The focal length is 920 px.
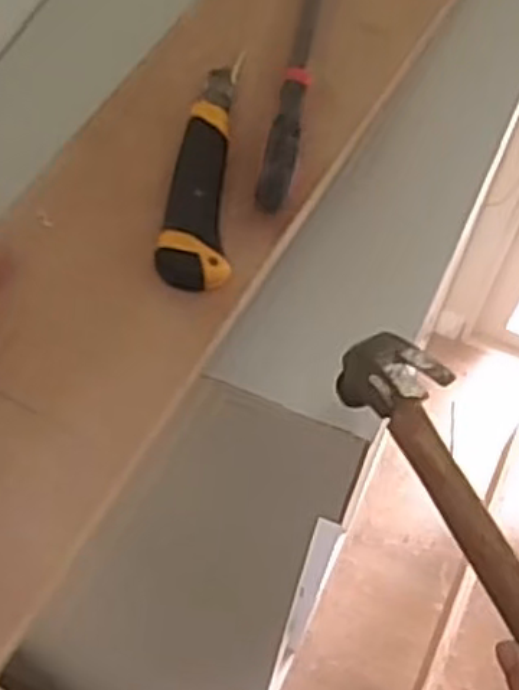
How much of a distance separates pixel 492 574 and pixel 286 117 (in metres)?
0.298

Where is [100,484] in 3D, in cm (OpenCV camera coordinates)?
(-8.3, 7.3, 47.5)

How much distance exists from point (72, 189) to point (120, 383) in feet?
0.428

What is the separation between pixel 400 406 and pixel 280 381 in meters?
0.117

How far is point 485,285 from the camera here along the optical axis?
2.682 metres

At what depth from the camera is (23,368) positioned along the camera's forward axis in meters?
0.503

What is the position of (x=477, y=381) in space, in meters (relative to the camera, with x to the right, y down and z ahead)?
(0.649, 0.113, 2.747)

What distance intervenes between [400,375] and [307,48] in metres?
0.303

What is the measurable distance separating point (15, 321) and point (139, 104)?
6.76 inches

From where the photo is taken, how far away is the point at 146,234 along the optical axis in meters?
0.554

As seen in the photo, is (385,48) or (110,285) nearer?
(110,285)

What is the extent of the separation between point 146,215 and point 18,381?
0.426 ft

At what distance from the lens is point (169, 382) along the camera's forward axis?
1.676ft

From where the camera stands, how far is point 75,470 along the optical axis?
47.6 cm

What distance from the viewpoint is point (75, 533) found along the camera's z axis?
0.460m

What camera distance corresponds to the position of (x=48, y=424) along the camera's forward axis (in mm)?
489

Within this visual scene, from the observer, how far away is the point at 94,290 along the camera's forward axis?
532 mm

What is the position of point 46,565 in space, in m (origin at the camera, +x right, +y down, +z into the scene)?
(-0.105, 0.109, 0.447)

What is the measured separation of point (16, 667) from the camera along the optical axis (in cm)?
208.8
